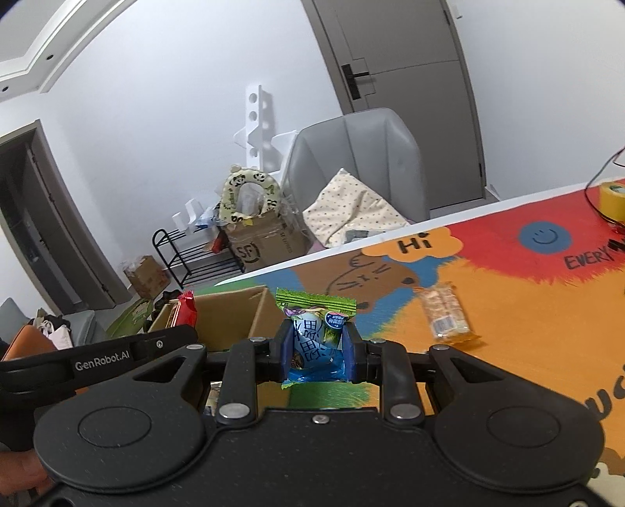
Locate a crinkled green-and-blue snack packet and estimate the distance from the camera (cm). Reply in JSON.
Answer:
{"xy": [315, 335], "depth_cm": 13.3}

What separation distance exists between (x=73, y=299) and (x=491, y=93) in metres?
4.333

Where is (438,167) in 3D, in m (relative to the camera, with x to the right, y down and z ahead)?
(0.785, -0.601, 1.773)

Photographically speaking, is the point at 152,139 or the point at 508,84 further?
the point at 152,139

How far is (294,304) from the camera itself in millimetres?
149

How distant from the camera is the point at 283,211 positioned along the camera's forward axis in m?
1.711

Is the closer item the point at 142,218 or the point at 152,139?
the point at 152,139

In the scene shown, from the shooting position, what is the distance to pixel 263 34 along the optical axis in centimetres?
135.7

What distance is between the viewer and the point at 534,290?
0.930 feet

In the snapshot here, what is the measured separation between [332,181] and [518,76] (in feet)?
3.350

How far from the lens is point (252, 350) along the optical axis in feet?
0.303

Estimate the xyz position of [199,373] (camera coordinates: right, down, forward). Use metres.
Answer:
(-0.037, 0.035, 0.079)

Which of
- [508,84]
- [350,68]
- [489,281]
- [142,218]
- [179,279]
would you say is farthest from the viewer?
[179,279]

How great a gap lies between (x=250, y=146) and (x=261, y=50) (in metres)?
0.630

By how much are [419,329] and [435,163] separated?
173.5 centimetres

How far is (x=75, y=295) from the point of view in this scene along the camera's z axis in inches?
97.12

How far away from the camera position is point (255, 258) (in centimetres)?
184.3

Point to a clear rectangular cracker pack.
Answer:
(445, 314)

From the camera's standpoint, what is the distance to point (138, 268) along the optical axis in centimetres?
209.0
